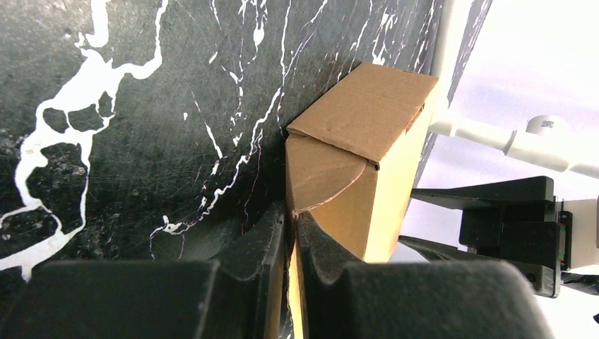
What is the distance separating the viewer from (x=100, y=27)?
2.87 inches

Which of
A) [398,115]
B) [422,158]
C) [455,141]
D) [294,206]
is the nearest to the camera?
[294,206]

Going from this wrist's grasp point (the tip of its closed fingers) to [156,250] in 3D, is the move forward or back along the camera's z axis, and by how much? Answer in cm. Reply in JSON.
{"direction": "back", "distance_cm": 3.6}

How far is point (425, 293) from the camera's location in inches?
1.24

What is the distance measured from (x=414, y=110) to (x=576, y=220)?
0.678 ft

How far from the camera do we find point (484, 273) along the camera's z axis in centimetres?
3.3

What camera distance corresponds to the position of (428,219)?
2.362ft

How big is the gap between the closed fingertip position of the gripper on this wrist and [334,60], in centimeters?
8.8

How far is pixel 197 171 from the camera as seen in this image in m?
0.117

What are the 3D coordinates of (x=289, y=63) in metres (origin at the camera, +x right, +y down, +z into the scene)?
(-0.002, -0.050, 0.139)

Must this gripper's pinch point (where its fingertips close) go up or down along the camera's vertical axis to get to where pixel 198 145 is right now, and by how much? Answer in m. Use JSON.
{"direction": "up", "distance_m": 0.027}

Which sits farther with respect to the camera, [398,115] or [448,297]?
[398,115]

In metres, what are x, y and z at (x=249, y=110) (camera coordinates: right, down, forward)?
(-0.019, -0.026, 0.128)

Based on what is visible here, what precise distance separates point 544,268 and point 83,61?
12.52 inches

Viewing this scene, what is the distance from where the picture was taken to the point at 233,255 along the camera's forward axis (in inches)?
3.24

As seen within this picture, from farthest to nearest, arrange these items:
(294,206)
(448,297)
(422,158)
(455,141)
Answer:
(455,141) > (422,158) > (294,206) > (448,297)

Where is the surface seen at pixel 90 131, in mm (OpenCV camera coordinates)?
(-53, -11, 79)

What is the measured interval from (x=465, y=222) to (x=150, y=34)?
1.130ft

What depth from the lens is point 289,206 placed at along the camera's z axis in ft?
0.428

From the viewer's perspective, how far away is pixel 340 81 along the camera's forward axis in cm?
18.5

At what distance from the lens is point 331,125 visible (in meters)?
0.153

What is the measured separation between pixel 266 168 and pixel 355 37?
0.325ft

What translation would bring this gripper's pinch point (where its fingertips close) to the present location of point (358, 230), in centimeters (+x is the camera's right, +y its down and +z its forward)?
(3.7, 1.4, 1.6)

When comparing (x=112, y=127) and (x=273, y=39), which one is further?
(x=273, y=39)

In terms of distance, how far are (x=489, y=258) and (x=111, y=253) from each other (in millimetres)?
304

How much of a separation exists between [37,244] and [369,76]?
0.175 meters
